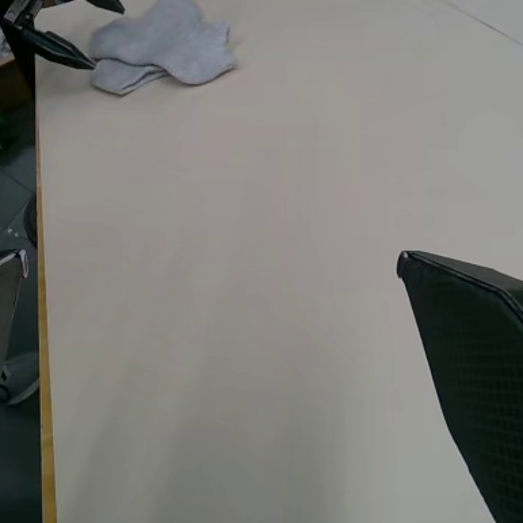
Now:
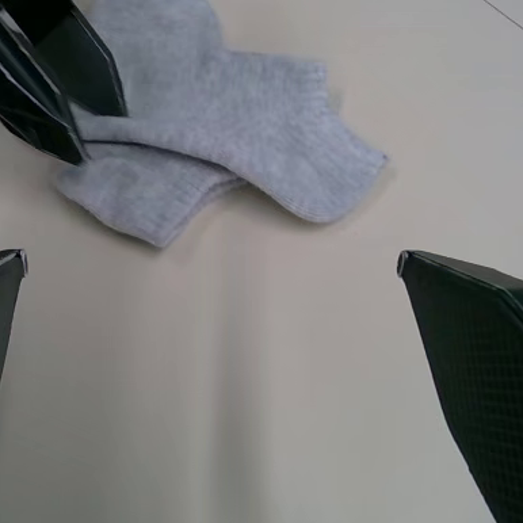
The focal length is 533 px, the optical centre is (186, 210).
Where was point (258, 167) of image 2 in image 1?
hidden
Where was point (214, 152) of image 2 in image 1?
hidden
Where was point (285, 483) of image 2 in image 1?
out of view
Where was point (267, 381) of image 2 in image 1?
out of view
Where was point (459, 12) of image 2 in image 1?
out of view
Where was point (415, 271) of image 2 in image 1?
on the gripper
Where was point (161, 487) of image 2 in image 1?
out of view
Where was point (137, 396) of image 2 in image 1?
out of view
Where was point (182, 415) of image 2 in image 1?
out of view
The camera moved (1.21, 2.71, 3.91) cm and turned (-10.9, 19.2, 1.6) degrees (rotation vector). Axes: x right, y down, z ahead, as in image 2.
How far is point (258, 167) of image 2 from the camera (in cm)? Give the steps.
Match in image 1: hidden, so can't triangulate
Depth by eye ~ 21.4 cm
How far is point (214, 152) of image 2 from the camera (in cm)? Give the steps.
Match in image 1: hidden, so can't triangulate
Depth by eye ~ 21.4 cm
